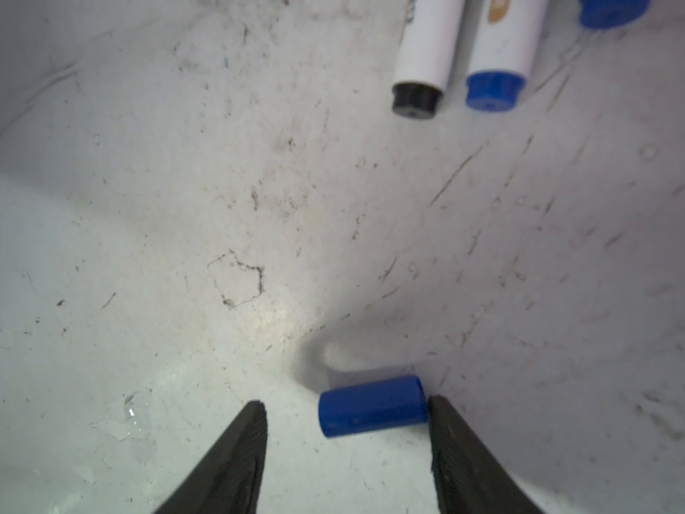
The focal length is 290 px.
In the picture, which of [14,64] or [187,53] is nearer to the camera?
[187,53]

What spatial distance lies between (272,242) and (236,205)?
0.02m

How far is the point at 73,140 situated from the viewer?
12.4 centimetres

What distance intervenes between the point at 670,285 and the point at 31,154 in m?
0.24

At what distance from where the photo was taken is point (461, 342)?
91 millimetres

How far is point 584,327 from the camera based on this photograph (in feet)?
0.26

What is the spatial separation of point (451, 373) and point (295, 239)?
66 millimetres

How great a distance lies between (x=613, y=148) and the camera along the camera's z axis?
7.1 centimetres

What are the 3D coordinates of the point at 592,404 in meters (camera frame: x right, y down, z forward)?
(0.072, 0.040, 0.083)

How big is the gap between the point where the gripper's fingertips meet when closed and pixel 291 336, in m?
0.03

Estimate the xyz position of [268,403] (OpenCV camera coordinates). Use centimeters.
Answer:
(-3.0, 5.5, 11.8)

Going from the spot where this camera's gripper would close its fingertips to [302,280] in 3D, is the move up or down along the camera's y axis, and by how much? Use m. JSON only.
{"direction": "up", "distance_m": 0.040}

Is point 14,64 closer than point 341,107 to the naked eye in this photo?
No

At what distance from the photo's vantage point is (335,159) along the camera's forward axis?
9.2cm

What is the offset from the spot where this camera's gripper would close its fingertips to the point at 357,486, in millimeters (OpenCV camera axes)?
(6, 34, 16)

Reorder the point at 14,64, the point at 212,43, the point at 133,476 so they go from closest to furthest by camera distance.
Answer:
the point at 212,43
the point at 14,64
the point at 133,476

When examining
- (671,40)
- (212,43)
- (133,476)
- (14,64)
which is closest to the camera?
(671,40)

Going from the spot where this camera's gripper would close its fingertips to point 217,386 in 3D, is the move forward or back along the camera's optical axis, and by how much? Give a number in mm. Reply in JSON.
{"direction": "forward", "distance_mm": 28}

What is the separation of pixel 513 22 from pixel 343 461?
0.14 metres

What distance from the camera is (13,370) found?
168 mm

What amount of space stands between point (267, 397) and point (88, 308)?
0.10 meters

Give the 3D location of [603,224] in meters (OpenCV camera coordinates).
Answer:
(0.068, -0.008, 0.075)

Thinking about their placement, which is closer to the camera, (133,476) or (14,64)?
(14,64)

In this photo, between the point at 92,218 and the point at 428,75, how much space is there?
147 mm

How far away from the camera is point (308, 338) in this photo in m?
0.11

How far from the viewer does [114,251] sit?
0.419 ft

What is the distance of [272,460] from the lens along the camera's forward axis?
0.12m
